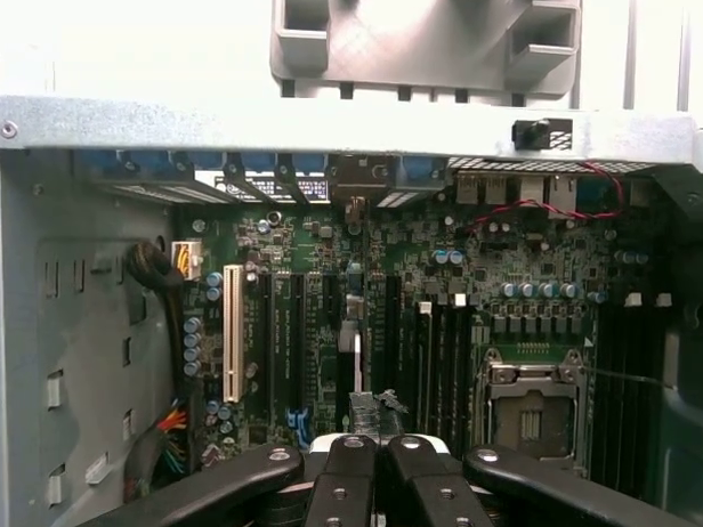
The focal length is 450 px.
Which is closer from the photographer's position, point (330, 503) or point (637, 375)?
point (330, 503)

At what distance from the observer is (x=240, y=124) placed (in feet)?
0.456

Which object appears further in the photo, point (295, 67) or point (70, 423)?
point (295, 67)

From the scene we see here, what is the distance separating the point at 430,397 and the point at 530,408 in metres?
0.068

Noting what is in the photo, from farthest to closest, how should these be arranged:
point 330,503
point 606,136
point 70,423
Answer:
point 70,423 → point 606,136 → point 330,503

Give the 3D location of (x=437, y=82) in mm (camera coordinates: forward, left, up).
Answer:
(307, -59, 124)

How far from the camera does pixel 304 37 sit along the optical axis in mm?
263

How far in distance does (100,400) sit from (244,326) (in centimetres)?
10.0

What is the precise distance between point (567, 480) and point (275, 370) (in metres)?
0.224

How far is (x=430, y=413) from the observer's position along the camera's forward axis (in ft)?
0.964

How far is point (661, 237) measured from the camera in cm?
29.7

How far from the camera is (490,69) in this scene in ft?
1.009

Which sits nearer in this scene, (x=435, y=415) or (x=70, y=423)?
(x=70, y=423)

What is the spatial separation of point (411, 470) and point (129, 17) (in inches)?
13.01

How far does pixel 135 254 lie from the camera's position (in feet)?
0.745

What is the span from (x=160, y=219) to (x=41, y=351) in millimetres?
122

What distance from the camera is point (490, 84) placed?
308 millimetres

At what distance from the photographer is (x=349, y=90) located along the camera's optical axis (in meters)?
0.307

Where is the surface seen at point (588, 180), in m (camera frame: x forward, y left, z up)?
(0.283, -0.150, 0.052)

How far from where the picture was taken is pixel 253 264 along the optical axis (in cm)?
28.3

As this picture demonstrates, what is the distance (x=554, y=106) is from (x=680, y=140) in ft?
0.604

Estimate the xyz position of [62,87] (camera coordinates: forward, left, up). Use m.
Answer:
(0.297, 0.192, 0.117)

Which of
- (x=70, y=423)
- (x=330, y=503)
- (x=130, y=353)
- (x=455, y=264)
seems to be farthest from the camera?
(x=455, y=264)
